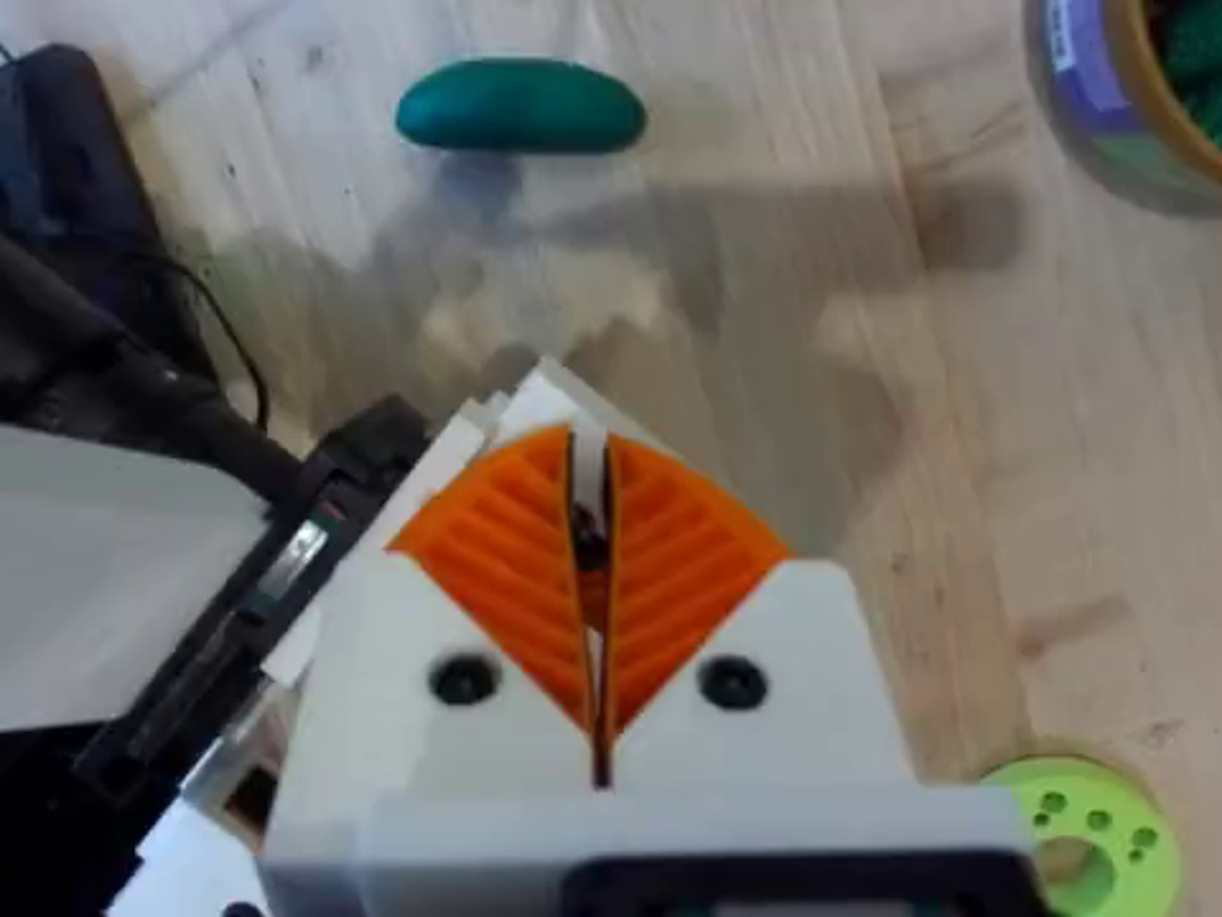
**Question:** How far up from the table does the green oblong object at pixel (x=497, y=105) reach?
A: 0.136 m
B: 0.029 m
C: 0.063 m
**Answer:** B

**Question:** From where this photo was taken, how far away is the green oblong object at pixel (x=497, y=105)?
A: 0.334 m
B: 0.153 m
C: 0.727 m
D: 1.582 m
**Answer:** A

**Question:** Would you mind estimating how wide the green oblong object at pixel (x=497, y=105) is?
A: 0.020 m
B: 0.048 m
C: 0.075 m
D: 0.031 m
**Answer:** D

